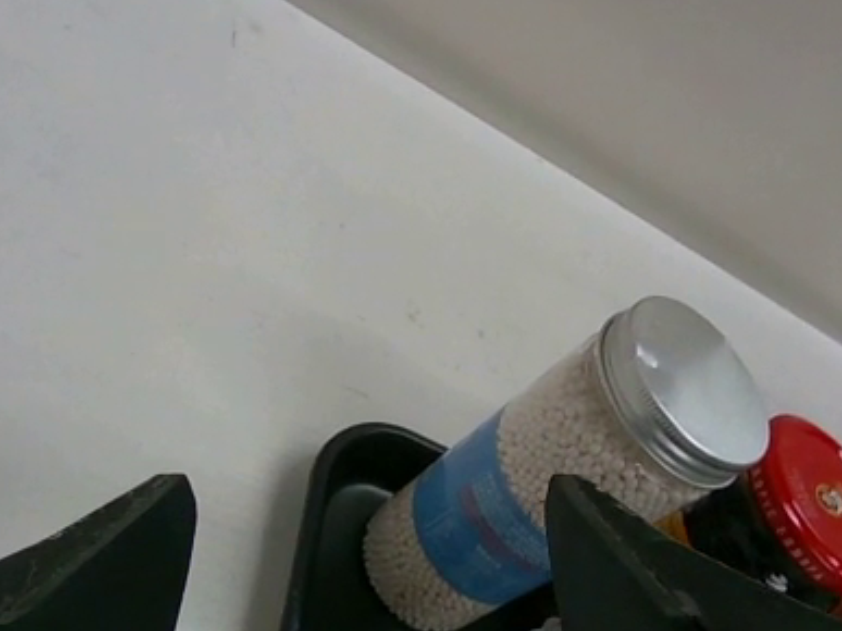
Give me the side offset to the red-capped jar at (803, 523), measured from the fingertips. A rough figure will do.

My estimate is 13 cm to the right.

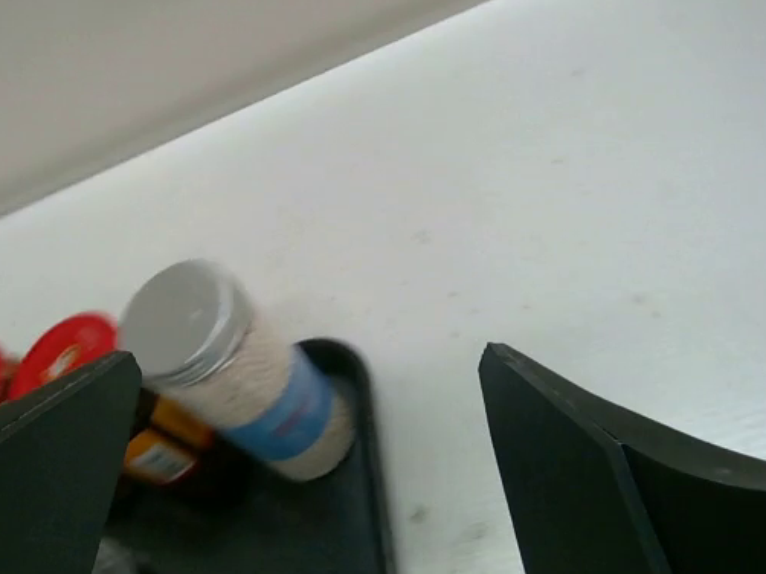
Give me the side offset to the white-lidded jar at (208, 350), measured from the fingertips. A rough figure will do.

My estimate is 4 cm to the left.

